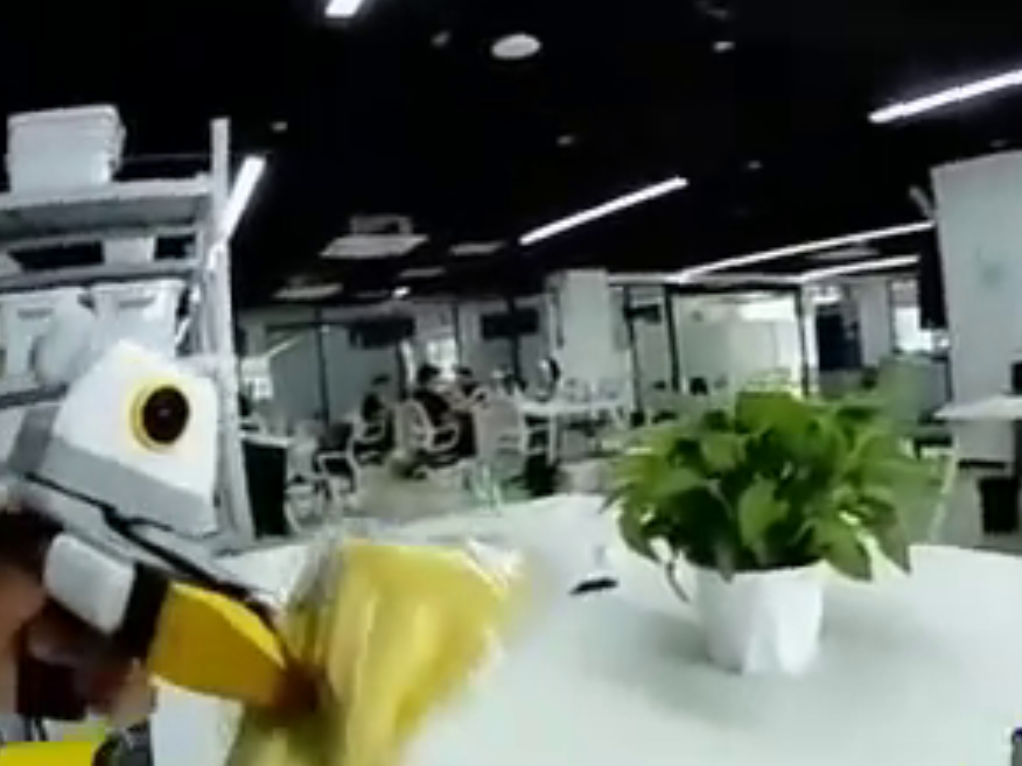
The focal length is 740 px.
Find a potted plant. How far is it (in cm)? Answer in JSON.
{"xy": [771, 487], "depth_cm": 71.0}
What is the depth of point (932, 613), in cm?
89.5
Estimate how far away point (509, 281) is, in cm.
574.7
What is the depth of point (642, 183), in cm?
525.7
